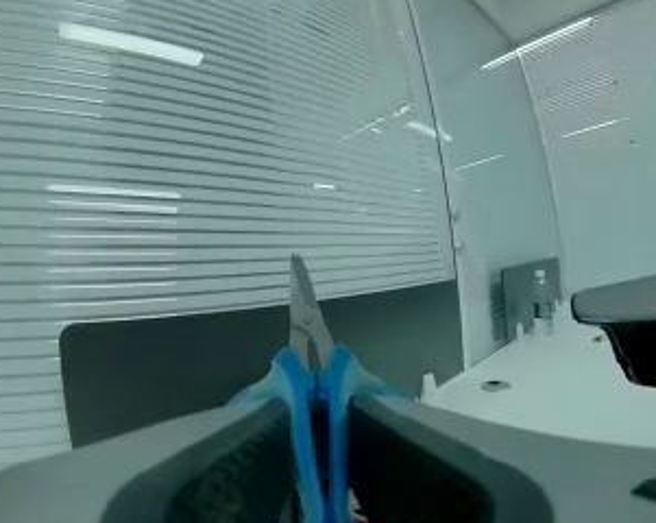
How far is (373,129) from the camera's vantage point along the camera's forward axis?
698 millimetres

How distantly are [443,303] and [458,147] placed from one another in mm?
504

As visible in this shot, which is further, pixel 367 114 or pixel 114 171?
pixel 367 114

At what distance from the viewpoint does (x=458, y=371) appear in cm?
78.3

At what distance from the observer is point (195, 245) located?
0.429m

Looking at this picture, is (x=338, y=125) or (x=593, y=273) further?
(x=593, y=273)

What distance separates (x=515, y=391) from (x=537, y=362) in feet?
0.687

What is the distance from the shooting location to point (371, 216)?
661 millimetres

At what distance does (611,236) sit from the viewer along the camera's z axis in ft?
4.674

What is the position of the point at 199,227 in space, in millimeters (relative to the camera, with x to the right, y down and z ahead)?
(-179, -45, 435)

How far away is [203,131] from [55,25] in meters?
0.274

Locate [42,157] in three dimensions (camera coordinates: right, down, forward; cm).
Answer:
(-34.6, -11.9, 30.5)

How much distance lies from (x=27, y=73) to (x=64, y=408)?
1.386 feet

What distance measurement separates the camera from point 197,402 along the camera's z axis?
1.252ft

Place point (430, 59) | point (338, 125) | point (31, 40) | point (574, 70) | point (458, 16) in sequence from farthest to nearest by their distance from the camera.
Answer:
point (574, 70) > point (458, 16) > point (430, 59) > point (338, 125) > point (31, 40)

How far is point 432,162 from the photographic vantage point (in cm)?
84.0

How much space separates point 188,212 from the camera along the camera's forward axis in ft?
1.400

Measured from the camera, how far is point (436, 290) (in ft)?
2.396

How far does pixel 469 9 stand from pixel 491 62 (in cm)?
28.8

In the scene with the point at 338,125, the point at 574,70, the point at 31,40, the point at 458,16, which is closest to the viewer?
the point at 31,40

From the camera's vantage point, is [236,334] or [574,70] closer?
[236,334]

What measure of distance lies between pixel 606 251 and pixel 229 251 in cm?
188.2

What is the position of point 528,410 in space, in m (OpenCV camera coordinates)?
(0.376, 0.287, 0.551)
